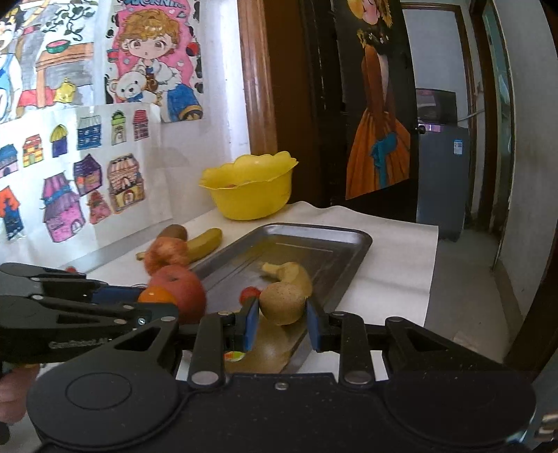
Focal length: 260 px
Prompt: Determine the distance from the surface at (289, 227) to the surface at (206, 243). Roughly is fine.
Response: 14 cm.

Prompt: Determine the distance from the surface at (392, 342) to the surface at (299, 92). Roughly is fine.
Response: 73 cm.

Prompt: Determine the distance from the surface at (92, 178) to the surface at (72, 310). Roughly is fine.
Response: 37 cm.

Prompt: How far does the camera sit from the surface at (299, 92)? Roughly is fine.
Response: 65 cm.

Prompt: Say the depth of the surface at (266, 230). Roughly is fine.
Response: 46 cm.

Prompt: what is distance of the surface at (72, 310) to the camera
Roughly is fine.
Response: 10 cm.

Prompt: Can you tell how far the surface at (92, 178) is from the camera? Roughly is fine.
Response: 36 cm.

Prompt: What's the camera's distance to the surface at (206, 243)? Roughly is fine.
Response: 40 cm.

